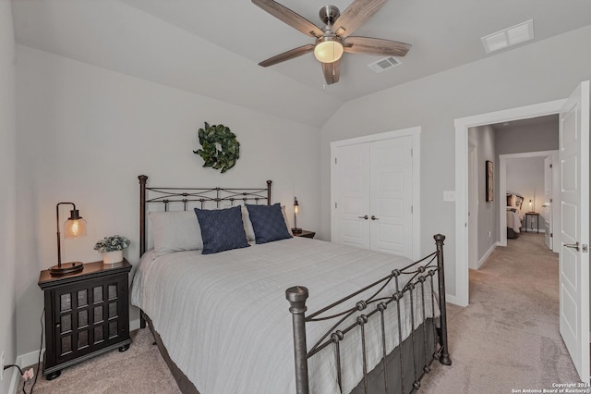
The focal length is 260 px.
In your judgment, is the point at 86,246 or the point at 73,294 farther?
the point at 86,246

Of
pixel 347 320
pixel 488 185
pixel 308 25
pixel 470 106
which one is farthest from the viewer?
pixel 488 185

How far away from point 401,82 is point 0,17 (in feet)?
12.6

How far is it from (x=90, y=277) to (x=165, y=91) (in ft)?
6.68

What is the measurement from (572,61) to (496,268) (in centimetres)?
336

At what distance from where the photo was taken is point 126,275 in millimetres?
2320

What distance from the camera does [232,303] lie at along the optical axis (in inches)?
55.7

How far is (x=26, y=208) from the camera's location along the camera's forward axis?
2.16 metres

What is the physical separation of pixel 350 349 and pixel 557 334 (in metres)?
2.60

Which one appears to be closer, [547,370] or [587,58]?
[547,370]

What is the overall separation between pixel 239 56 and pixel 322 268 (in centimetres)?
245

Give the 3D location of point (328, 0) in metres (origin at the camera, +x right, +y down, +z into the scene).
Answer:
(0.26, -1.54, 2.04)

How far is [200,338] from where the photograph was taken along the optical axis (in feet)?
4.90

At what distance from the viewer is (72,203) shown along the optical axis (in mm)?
2348

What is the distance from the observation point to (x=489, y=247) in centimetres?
560

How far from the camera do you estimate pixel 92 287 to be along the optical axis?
216 cm

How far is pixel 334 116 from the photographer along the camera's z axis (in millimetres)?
4594

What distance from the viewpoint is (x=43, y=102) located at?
226 centimetres

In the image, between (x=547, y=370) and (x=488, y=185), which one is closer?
(x=547, y=370)

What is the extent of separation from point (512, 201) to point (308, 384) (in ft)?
31.5

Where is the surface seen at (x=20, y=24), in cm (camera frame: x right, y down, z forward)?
(-214, -134, 203)

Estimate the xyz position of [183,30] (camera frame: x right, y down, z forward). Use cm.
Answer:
(-105, -155, 243)

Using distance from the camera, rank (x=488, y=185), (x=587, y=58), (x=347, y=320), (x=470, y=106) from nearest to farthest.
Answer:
(x=347, y=320) < (x=587, y=58) < (x=470, y=106) < (x=488, y=185)
